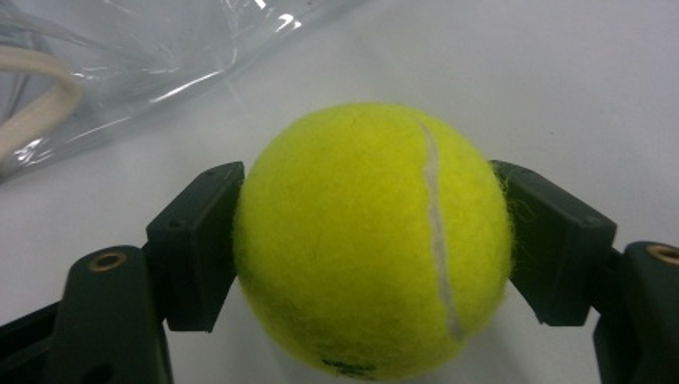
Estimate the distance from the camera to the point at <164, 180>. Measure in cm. The camera sees the point at <164, 180> at a depth of 13.6 cm.
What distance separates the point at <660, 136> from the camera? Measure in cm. The image puts the point at <660, 136> at a depth of 13.0 cm.
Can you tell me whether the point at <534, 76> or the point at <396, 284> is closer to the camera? Looking at the point at <534, 76> and the point at <396, 284>, the camera sits closer to the point at <396, 284>.
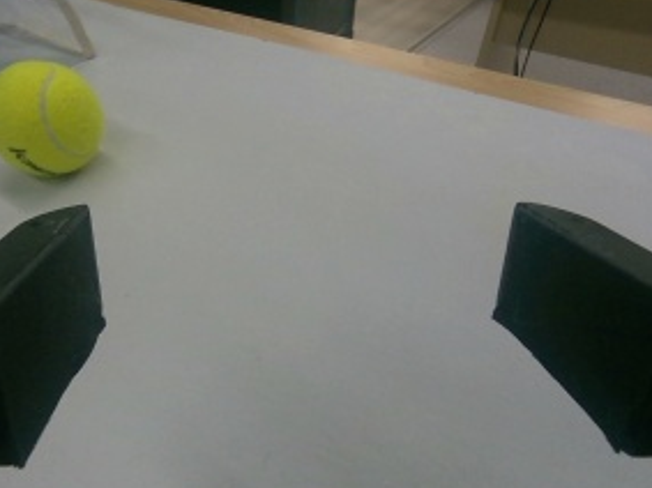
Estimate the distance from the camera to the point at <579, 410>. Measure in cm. The camera sees the point at <579, 410> at a depth of 20.2 cm.
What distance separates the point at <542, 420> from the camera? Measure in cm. The image puts the point at <542, 420> at a depth of 19.8 cm.
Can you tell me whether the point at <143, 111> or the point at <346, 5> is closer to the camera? Looking at the point at <143, 111> and the point at <346, 5>, the camera sits closer to the point at <143, 111>.
